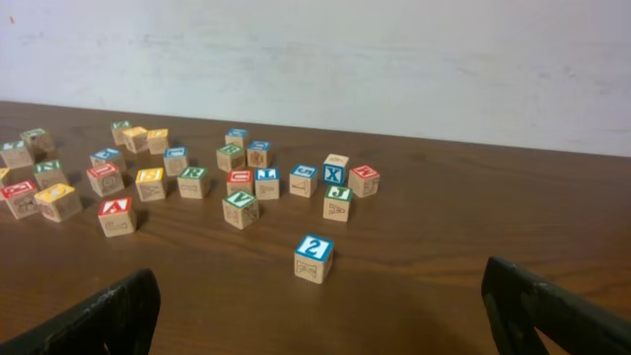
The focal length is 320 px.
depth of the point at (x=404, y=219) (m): 0.393
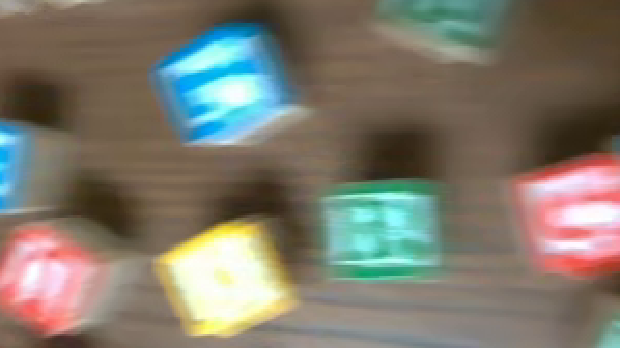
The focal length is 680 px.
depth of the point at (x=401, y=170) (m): 0.234
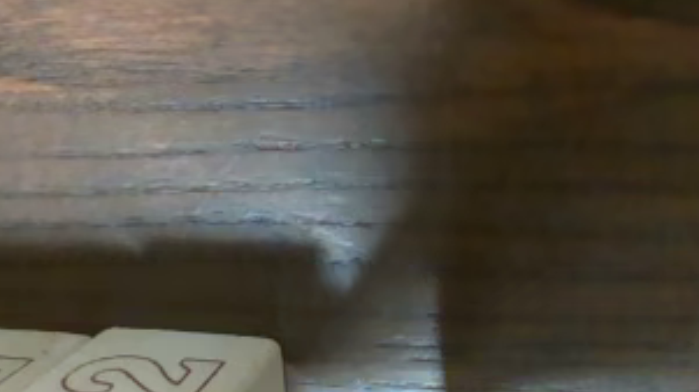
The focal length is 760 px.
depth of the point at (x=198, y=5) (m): 0.101
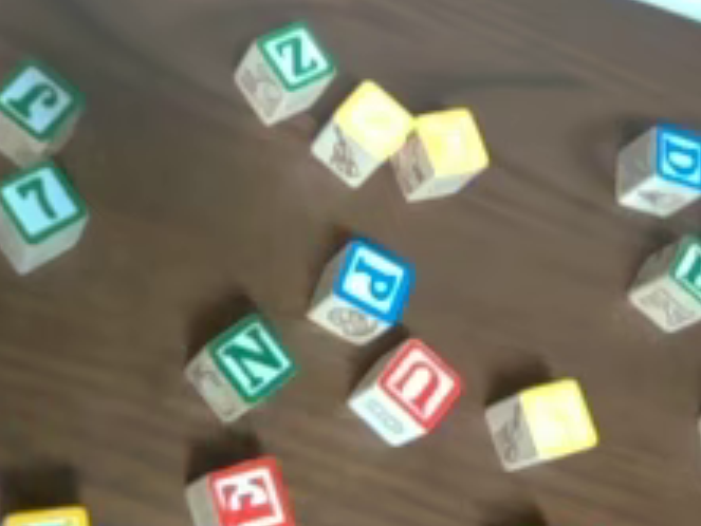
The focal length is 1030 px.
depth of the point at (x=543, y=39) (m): 0.581
